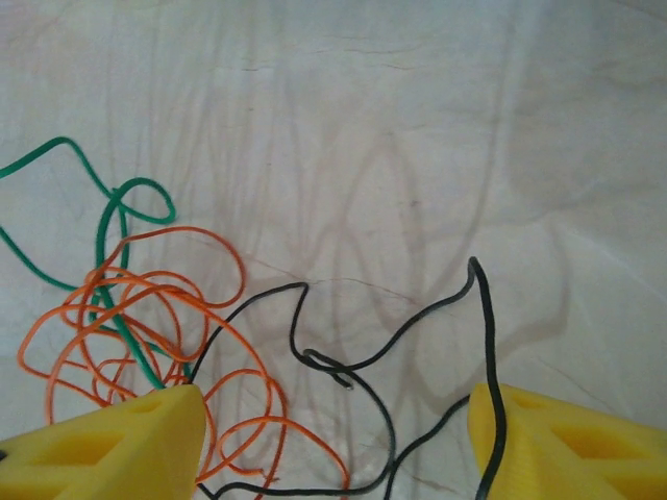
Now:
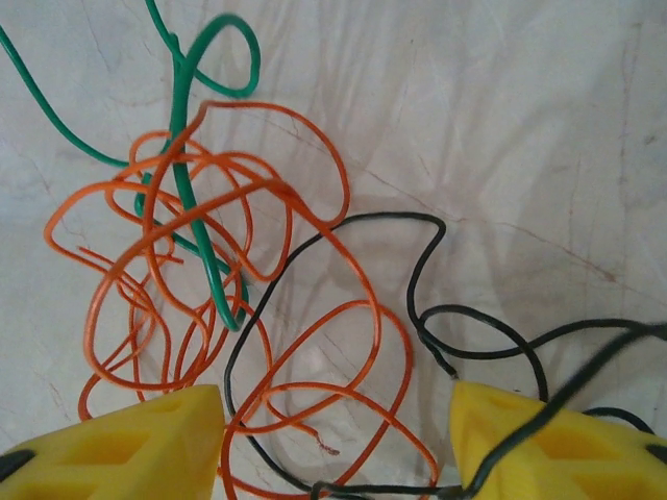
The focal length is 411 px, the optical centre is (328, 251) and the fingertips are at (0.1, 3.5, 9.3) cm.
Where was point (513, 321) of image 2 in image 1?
[361, 348]
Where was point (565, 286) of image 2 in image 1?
[387, 314]
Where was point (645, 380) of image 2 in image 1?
[445, 368]
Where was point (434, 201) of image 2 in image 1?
[299, 272]
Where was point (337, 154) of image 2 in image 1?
[234, 252]
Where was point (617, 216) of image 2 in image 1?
[406, 258]
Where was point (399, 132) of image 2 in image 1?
[271, 228]
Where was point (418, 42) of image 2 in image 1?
[273, 164]
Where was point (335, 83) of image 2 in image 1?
[227, 202]
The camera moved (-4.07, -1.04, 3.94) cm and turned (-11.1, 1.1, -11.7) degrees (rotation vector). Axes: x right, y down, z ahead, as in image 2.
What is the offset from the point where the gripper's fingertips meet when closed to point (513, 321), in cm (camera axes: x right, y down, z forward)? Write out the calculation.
In image 1: (361, 348)
Lens distortion: small
With the camera's turn undone = (361, 348) rotated by (11.1, -1.1, 11.7) degrees = (341, 271)
Disparity in x = 341 - 513 = -172 px
Pixels from centre = 341 - 328 = 13 px
Depth = (focal length × move right - pixels from centre × move ahead) / disparity = (411 × (-4.07) - 13 × 3.94) / (-172) = (-1672.77 - 51.22) / (-172) = -1723.99 / (-172) = 10.0 cm
Right of the camera = (x - centre x) × depth / focal length = (513 - 328) × 10.0 / 411 = 4.5 cm
Down from the camera = (y - centre y) × depth / focal length = (321 - 251) × 10.0 / 411 = 1.7 cm
From the fingertips = (right, down, depth) - fingertips = (4.5, 1.7, 10.0) - (0.1, 3.5, 9.3) = (4.4, -1.8, 0.7) cm
If I closed now, would that point be between the fingertips? maybe
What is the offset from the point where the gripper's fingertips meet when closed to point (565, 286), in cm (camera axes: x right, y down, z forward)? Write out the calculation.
In image 1: (387, 314)
Lens distortion: small
With the camera's turn undone = (387, 314) rotated by (11.1, -1.1, 11.7) degrees = (373, 244)
Disparity in x = 373 - 565 = -192 px
Pixels from centre = 373 - 328 = 45 px
Depth = (focal length × move right - pixels from centre × move ahead) / disparity = (411 × (-4.07) - 45 × 3.94) / (-192) = (-1672.77 - 177.3) / (-192) = -1850.07 / (-192) = 9.6 cm
Right of the camera = (x - centre x) × depth / focal length = (565 - 328) × 9.6 / 411 = 5.5 cm
Down from the camera = (y - centre y) × depth / focal length = (286 - 251) × 9.6 / 411 = 0.8 cm
From the fingertips = (right, down, depth) - fingertips = (5.5, 0.8, 9.6) - (0.1, 3.5, 9.3) = (5.4, -2.7, 0.3) cm
If I closed now, would that point be between the fingertips? no
